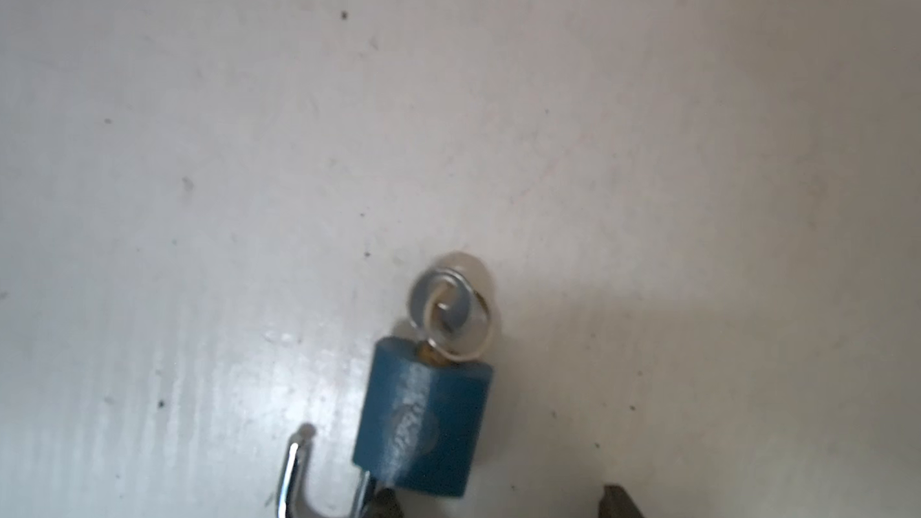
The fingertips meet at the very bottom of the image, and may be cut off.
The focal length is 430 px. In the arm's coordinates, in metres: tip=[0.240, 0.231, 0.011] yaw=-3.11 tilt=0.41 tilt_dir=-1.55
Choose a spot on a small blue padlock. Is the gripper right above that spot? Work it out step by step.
Small blue padlock: pixel (424, 423)
Going straight down, the gripper lands at: (497, 499)
Error right in the picture ≈ -0.014 m
Error up in the picture ≈ 0.021 m
Picture right, in the arm's axes = (cos(yaw), sin(yaw)) = (cos(-3.11), sin(-3.11)) = (-1.000, -0.032)
Picture up, in the arm's axes = (-sin(yaw), cos(yaw)) = (0.032, -1.000)
Move = error right * picture right + error up * picture up = -0.014 * (-1.000, -0.032) + 0.021 * (0.032, -1.000) = (0.015, -0.021) m
New position = tip + move = (0.240, 0.231) + (0.015, -0.021) = (0.255, 0.210) m
Distance to move = sqrt(0.015^2 + (-0.021)^2) = 0.026 m
Lined up (within 0.02 m)? 0.026 >= 0.02, so no
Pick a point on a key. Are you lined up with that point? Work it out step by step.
Key: pixel (453, 301)
Going straight down, the gripper lands at: (497, 499)
Error right in the picture ≈ -0.010 m
Error up in the picture ≈ 0.043 m
Picture right, in the arm's axes = (cos(yaw), sin(yaw)) = (cos(-3.11), sin(-3.11)) = (-1.000, -0.032)
Picture up, in the arm's axes = (-sin(yaw), cos(yaw)) = (0.032, -1.000)
Move = error right * picture right + error up * picture up = -0.010 * (-1.000, -0.032) + 0.043 * (0.032, -1.000) = (0.011, -0.043) m
New position = tip + move = (0.240, 0.231) + (0.011, -0.043) = (0.251, 0.188) m
Distance to move = sqrt(0.011^2 + (-0.043)^2) = 0.044 m
Lined up (within 0.02 m)? 0.044 >= 0.02, so no
